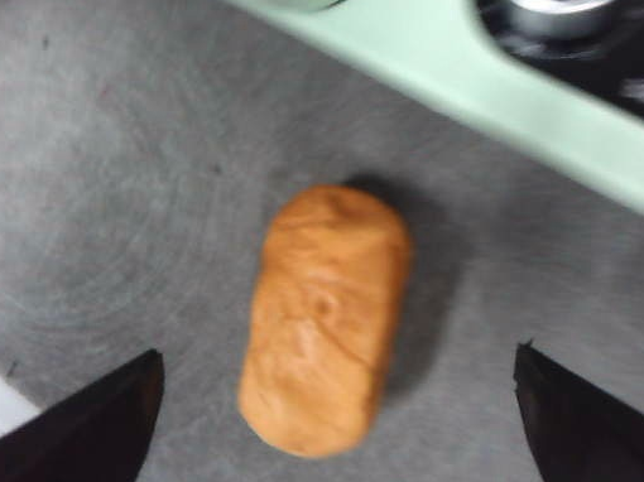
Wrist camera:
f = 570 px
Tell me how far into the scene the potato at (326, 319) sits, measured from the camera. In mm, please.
approximately 180mm
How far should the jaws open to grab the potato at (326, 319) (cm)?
approximately 4.9cm
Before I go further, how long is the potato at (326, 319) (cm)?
approximately 9.0cm
